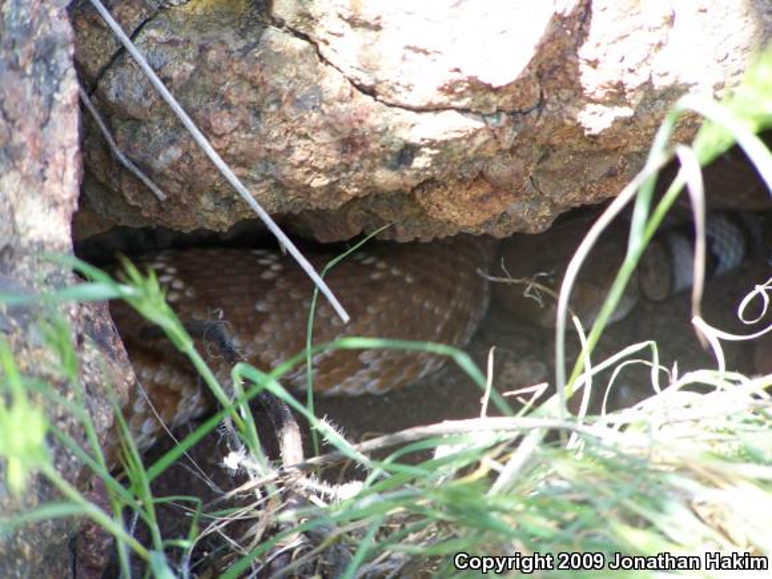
**Question:** What is the true 3D distance from the spot at (x=475, y=125) to the thin stick seen at (x=117, y=148)?
(A) 14 inches
(B) 9 inches
(C) 5 inches
**Answer:** (C) 5 inches

**Question:** closer one? the thin stick seen at (x=117, y=148) / the spot at (x=418, y=258)
(A) the spot at (x=418, y=258)
(B) the thin stick seen at (x=117, y=148)
**Answer:** (B) the thin stick seen at (x=117, y=148)

**Question:** How far off is the spot at (x=27, y=25) from whoever took this picture?
(A) 9 inches
(B) 18 inches
(C) 26 inches
(D) 13 inches
**Answer:** (B) 18 inches

**Question:** I need to know if the spot at (x=667, y=23) is closer than 11 inches to the camera.
(A) Yes
(B) No
**Answer:** (B) No

**Question:** Tell me how far into the scene the spot at (x=475, y=125) sits, measured from the camera.
(A) 20 inches
(B) 2 inches
(C) 9 inches
(D) 4 inches
**Answer:** (A) 20 inches

